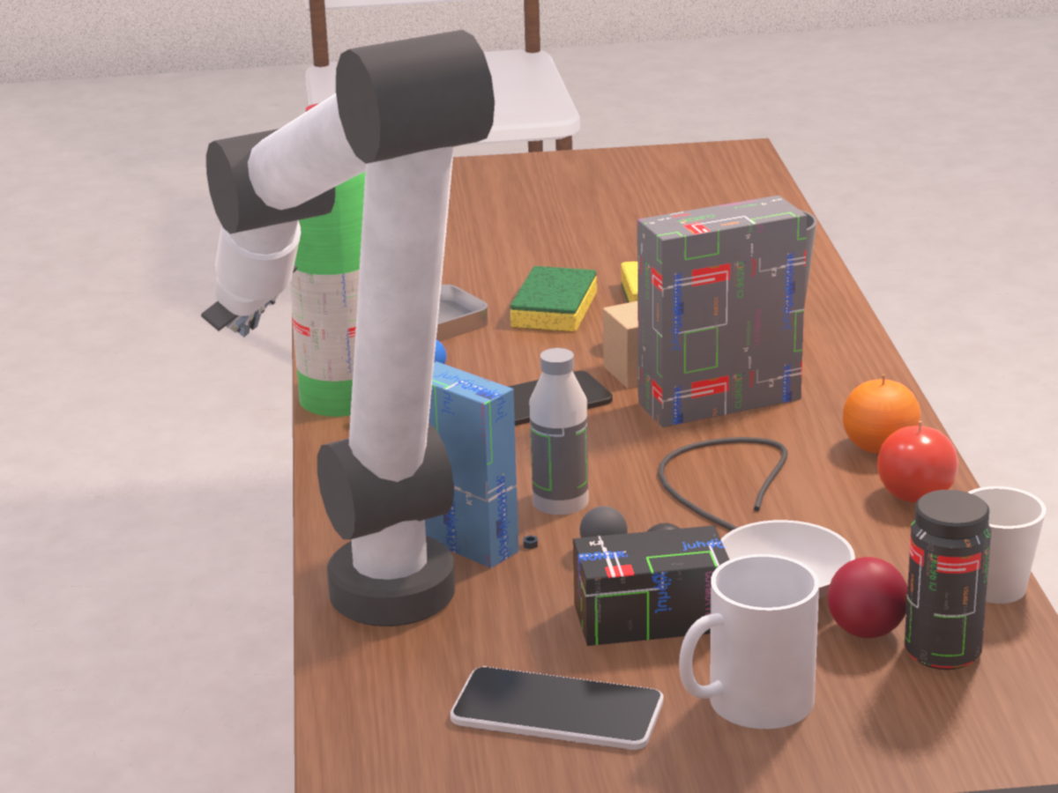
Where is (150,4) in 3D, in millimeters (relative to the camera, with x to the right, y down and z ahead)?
(-925, -957, 5262)

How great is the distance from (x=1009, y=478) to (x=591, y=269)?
44.29 inches

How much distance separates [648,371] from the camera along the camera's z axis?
2138 millimetres

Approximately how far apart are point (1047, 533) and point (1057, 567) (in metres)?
0.10

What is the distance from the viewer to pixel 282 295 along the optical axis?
13.367 ft

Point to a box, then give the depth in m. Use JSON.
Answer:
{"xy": [720, 309], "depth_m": 2.099}

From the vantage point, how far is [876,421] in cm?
203.0

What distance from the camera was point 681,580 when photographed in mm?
1764

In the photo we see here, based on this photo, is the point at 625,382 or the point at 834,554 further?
the point at 625,382

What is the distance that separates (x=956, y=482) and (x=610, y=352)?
404 mm

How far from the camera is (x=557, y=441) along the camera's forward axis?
6.386 ft

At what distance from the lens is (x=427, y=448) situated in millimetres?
1788

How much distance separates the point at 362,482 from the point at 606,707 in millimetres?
273

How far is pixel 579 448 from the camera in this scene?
1958 mm

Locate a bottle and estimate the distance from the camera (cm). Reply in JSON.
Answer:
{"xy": [559, 437], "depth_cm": 194.5}

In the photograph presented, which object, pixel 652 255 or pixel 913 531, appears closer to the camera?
pixel 913 531

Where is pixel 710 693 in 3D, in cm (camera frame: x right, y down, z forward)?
(14.0, 23.0, 166.6)

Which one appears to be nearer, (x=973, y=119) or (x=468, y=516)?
(x=468, y=516)

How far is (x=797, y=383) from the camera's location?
2169mm
